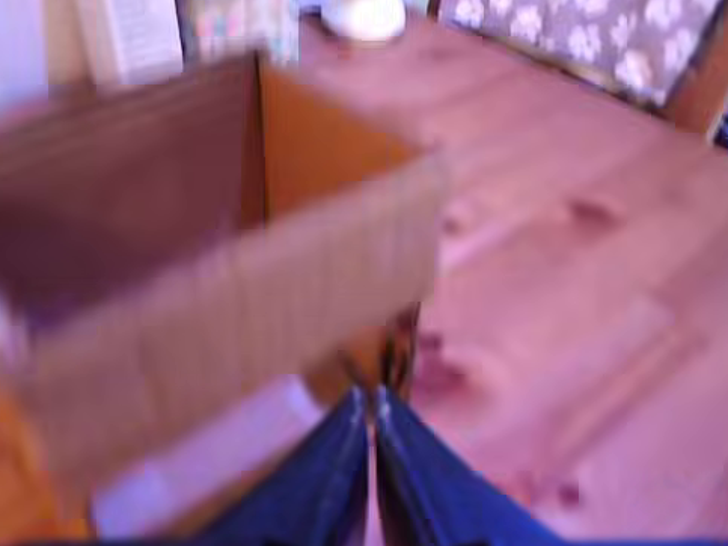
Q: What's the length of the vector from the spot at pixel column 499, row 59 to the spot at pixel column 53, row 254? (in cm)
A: ~51 cm
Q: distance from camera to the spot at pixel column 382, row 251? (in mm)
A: ~229 mm
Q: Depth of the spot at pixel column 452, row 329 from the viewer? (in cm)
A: ~40 cm
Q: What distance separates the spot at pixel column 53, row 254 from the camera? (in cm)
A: ~27 cm
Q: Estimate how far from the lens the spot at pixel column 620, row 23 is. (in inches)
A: ~24 in
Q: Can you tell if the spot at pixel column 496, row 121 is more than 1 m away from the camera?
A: Nope
